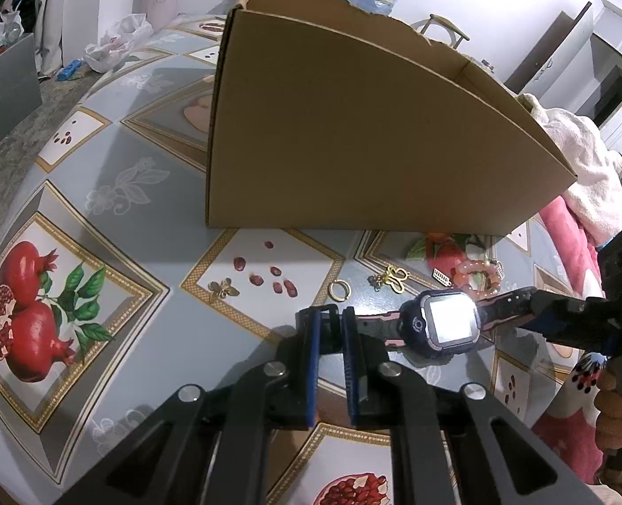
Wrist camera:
Relative to the camera, the surface at 318,273 sits at a depth of 15.6 cm.
Between the surface at 290,330 and the surface at 271,164, the more distant from the lens is the surface at 290,330.
Comparing the surface at 153,213 with the surface at 510,219, the nearer to the camera is the surface at 153,213.
The surface at 498,302 appears at a camera distance of 14.3 cm.
Measured from the camera, the surface at 316,154 is 11.2 cm away.
A string stretched from the surface at 271,164 to the surface at 498,302 would measure 15.7 cm.
The surface at 316,154 and the surface at 153,213 sit about 10.0 cm from each other.
